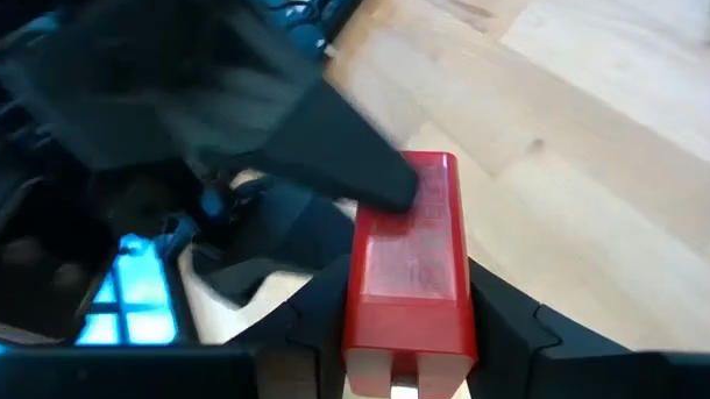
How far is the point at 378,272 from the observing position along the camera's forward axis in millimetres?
80

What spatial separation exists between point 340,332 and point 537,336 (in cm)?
3.7

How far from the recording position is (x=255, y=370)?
1.40 inches

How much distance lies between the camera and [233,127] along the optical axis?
86 millimetres

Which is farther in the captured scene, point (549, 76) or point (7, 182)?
point (549, 76)

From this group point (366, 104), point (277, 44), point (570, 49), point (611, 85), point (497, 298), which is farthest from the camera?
point (366, 104)

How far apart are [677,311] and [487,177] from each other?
0.157 meters

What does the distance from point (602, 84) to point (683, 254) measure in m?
0.134

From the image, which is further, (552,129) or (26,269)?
(552,129)

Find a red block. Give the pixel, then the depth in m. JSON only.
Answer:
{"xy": [412, 272], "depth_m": 0.079}

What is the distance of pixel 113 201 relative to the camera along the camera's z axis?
0.406 ft

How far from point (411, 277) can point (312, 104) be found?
1.83 inches

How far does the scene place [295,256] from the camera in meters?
0.144

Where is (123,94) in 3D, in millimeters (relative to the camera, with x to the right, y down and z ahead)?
(-51, -23, 84)

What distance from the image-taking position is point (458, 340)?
0.070 metres

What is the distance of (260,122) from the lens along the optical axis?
0.287 feet

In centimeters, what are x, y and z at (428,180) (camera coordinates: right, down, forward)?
(1.8, -0.5, 9.4)

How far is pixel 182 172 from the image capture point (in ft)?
0.450
